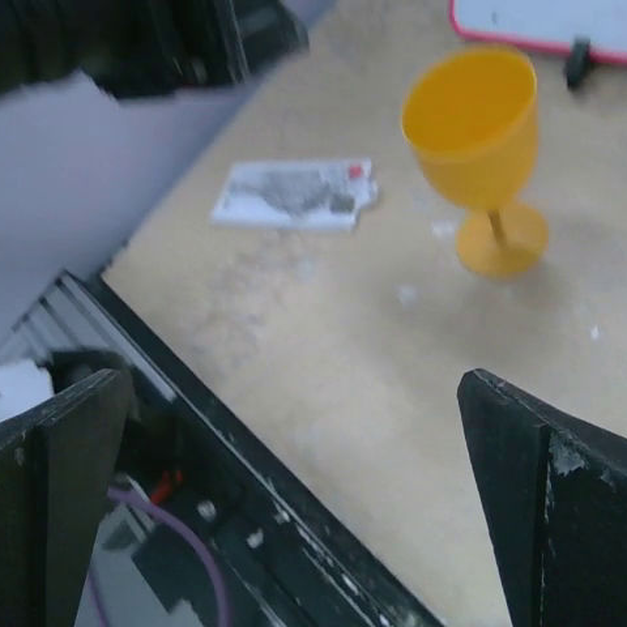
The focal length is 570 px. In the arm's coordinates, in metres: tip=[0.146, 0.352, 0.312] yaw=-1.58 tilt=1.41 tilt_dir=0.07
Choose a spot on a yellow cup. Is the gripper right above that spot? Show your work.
Yellow cup: pixel (469, 107)
Where the gripper would land: (481, 533)
Offset right in the picture ≈ 0.053 m (measured in the arm's xy plane; from this camera angle, the point appears left of the landing spot)
Offset up in the picture ≈ 0.251 m
Picture right, in the arm's axes = (cos(yaw), sin(yaw)) = (cos(-1.58), sin(-1.58)) = (-0.009, -1.000)
Picture up, in the arm's axes = (-sin(yaw), cos(yaw)) = (1.000, -0.009)
Move = offset right × picture right + offset up × picture up = 0.053 × (-0.009, -1.000) + 0.251 × (1.000, -0.009) = (0.251, -0.055) m
Goal = tip + move = (0.146, 0.352) + (0.251, -0.055) = (0.397, 0.297) m
Length of the move = √(0.251² + (-0.055)²) = 0.257 m
Lined up (within 0.02 m)? 0.257 ≥ 0.02, so no
